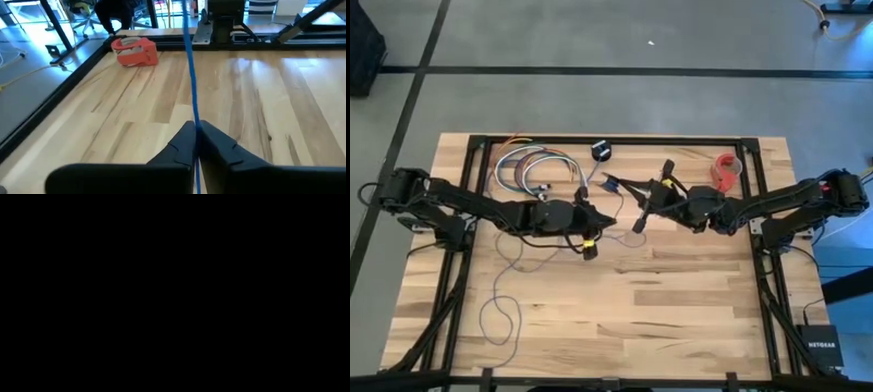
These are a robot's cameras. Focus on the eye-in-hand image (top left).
### How far is the surface at (132, 106) to the surface at (135, 67)?
16.5 centimetres

### Depth-wise, which is further back, the surface at (18, 89) or the surface at (207, 67)?
the surface at (18, 89)

### what depth is the surface at (295, 5) at
260.2 centimetres

### What distance is the surface at (326, 47) from the camera at?
45.8 centimetres

### Can you estimate how far the surface at (207, 67) is from the surface at (326, 47)?
30.8 centimetres

### what is distance of the surface at (132, 106) to the camera
39.0 centimetres

### Give the 3D distance separating the surface at (18, 89) and the surface at (329, 90).
292.8 centimetres

